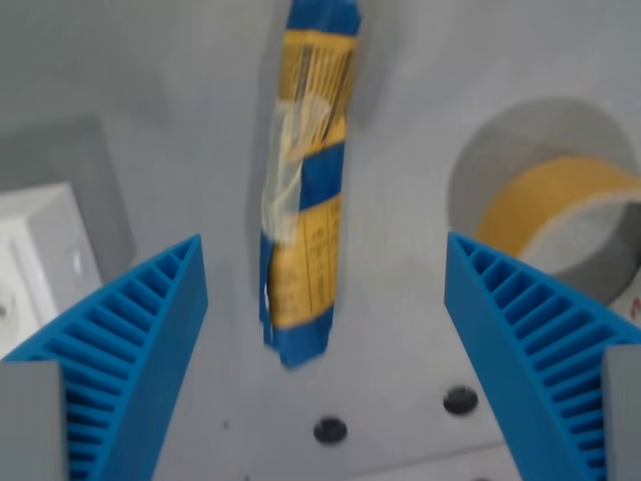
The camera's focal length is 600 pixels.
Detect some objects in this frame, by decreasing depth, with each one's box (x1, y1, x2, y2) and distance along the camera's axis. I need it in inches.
- black round button: [313, 417, 348, 446]; 12.7 in
- black round button: [444, 386, 479, 416]; 12.5 in
- blue and yellow packet: [259, 0, 361, 368]; 10.0 in
- white box: [0, 183, 102, 357]; 9.6 in
- tape roll: [476, 156, 641, 285]; 9.0 in

